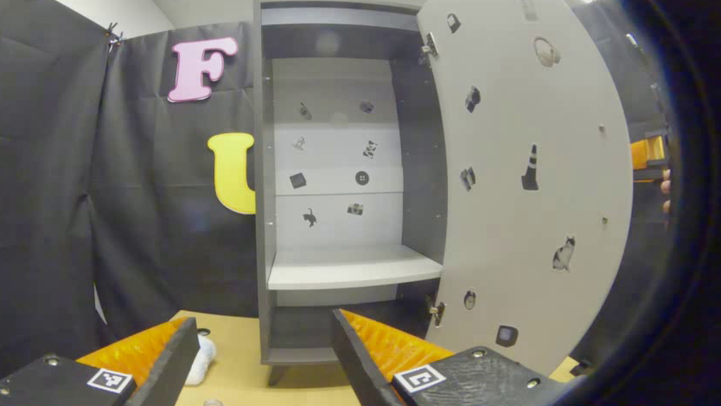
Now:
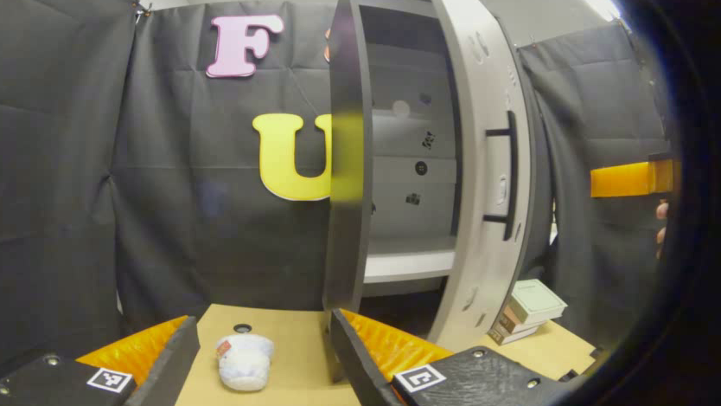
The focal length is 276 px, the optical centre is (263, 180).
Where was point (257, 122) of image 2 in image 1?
[211, 142]
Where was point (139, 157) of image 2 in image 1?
[111, 178]
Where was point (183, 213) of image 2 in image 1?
[149, 227]
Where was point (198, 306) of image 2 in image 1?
[169, 311]
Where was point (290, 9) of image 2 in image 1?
[245, 31]
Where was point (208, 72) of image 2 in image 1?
[169, 97]
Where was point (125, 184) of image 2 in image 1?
[100, 202]
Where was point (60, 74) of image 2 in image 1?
[40, 106]
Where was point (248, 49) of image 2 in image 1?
[204, 73]
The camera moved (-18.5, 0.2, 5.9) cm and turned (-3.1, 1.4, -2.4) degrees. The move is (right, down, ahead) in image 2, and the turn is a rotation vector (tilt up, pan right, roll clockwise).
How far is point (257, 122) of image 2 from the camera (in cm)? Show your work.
Match in image 1: (211, 142)
Lens distortion: too large to triangulate
Depth by eye ≈ 90.5 cm
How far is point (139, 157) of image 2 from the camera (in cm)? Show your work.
Match in image 1: (111, 178)
Lens distortion: too large to triangulate
Depth by eye ≈ 89.0 cm
